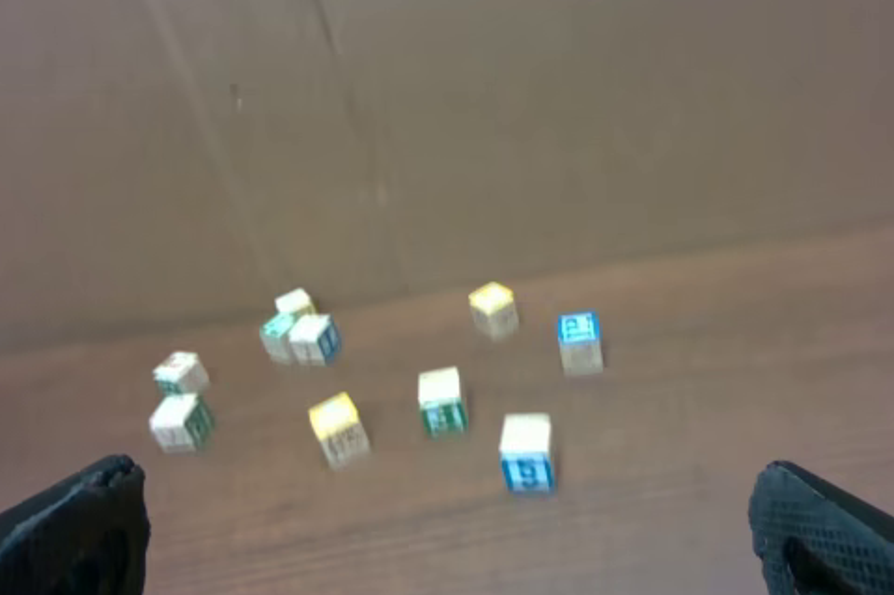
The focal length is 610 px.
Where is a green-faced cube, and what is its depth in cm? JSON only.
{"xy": [441, 401], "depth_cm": 41.9}
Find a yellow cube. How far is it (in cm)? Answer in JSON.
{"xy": [338, 428], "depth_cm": 41.9}
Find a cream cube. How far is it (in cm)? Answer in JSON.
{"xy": [180, 373], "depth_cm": 52.5}
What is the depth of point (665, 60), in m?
0.48
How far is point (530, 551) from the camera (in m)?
0.33
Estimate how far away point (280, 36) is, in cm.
50.1
